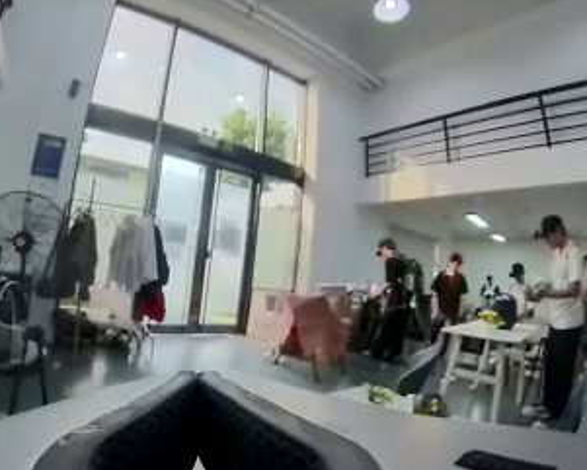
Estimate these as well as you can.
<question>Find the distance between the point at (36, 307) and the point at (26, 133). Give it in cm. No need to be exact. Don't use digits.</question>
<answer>one hundred eighty-one centimetres</answer>
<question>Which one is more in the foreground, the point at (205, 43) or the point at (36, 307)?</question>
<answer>the point at (36, 307)</answer>
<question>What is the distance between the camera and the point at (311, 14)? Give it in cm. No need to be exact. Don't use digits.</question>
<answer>four hundred eighty-three centimetres</answer>
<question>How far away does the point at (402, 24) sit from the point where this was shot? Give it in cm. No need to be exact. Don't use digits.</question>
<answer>five hundred nine centimetres</answer>
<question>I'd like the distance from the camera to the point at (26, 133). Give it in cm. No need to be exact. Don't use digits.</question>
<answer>two hundred five centimetres</answer>
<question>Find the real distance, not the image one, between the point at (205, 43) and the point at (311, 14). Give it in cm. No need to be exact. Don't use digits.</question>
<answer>two hundred twenty-three centimetres</answer>
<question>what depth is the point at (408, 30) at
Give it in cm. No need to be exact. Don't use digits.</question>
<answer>five hundred five centimetres</answer>
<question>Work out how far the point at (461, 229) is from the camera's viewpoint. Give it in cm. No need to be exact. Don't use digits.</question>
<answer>six hundred eighty centimetres</answer>
